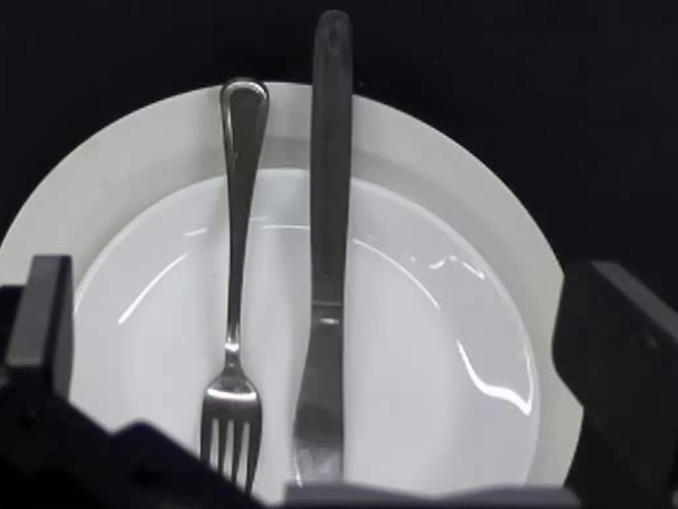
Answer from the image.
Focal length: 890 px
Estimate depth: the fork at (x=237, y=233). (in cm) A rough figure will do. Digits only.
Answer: 36
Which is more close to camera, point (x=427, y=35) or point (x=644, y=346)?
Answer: point (x=644, y=346)
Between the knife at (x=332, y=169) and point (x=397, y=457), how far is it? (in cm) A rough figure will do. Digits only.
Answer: 13
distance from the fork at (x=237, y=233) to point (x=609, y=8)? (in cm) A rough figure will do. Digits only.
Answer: 16
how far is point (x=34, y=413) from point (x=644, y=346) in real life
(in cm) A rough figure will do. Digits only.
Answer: 9
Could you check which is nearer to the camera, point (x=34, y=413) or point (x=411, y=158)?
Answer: point (x=34, y=413)
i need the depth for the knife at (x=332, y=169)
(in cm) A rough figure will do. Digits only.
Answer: 34
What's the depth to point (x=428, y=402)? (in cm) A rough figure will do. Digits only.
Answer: 38
